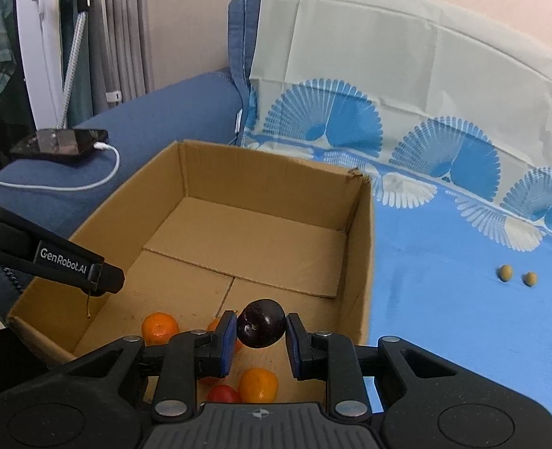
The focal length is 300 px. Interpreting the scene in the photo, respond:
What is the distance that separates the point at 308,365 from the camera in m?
0.091

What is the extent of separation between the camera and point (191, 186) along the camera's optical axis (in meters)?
0.476

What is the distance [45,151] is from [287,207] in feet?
1.179

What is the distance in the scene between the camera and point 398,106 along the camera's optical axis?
0.593m

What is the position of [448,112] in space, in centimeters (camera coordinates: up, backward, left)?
(24.8, -55.8, -37.5)

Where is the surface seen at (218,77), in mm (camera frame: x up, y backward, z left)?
(363, -681, 135)

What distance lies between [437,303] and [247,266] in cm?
27.6

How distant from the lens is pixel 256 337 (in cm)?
13.1

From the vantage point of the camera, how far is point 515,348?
12.58 inches

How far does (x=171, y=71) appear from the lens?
0.949m

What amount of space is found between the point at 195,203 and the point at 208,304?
0.193m

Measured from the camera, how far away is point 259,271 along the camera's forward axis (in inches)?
15.13

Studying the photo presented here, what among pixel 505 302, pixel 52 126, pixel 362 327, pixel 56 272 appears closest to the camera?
pixel 56 272

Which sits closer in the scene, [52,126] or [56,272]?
[56,272]

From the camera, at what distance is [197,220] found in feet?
1.465

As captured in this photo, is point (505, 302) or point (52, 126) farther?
point (52, 126)

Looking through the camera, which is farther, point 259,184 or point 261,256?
point 259,184

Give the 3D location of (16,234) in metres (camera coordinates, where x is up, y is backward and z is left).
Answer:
(-0.002, -0.088, 0.101)

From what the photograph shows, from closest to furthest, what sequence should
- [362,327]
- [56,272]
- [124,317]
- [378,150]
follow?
[56,272] → [362,327] → [124,317] → [378,150]

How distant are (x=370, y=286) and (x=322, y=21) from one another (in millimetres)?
599

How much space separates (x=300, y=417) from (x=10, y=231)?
0.119m

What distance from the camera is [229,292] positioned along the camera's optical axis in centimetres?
35.8

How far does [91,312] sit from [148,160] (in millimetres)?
229
